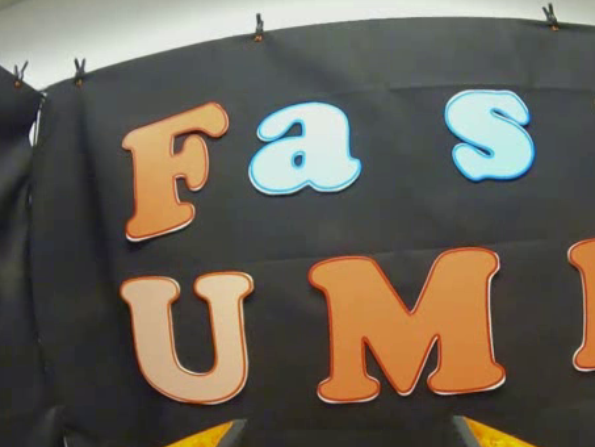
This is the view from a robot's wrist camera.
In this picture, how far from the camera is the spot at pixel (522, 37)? 81 cm.
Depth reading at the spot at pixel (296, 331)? 78 cm.
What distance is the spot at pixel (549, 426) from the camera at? 59 cm.
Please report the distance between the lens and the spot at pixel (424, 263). 74 cm.
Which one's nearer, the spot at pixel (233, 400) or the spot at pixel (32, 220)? The spot at pixel (233, 400).
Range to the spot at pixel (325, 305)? 78 cm.
